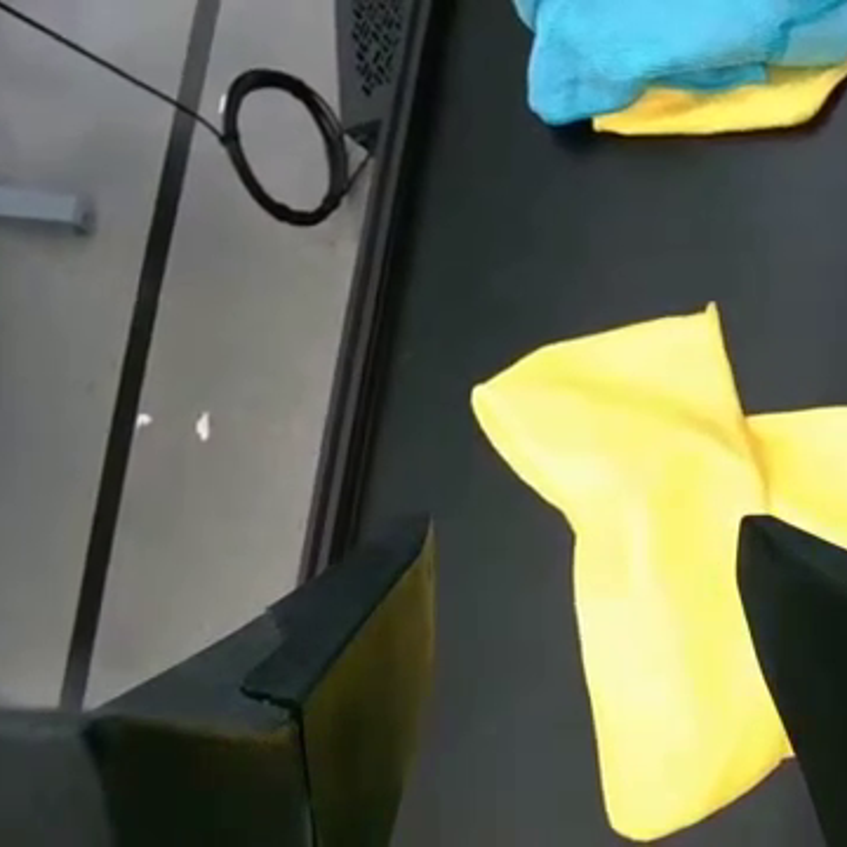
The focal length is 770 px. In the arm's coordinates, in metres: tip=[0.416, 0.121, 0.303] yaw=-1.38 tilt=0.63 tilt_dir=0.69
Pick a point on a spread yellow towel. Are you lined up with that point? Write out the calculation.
Spread yellow towel: pixel (704, 542)
Spot straight below the gripper: (742, 575)
Error right in the picture: about -0.013 m
Error up in the picture: about 0.015 m
Picture right, in the arm's axes = (cos(yaw), sin(yaw)) = (cos(-1.38), sin(-1.38)) = (0.190, -0.982)
Picture up, in the arm's axes = (-sin(yaw), cos(yaw)) = (0.982, 0.190)
Move = error right * picture right + error up * picture up = -0.013 * (0.190, -0.982) + 0.015 * (0.982, 0.190) = (0.012, 0.016) m
Goal = tip + move = (0.416, 0.121) + (0.012, 0.016) = (0.428, 0.137) m
Length of the move = sqrt(0.012^2 + 0.016^2) = 0.02000 m
Lined up (within 0.02 m)? 0.02000 >= 0.02, so no
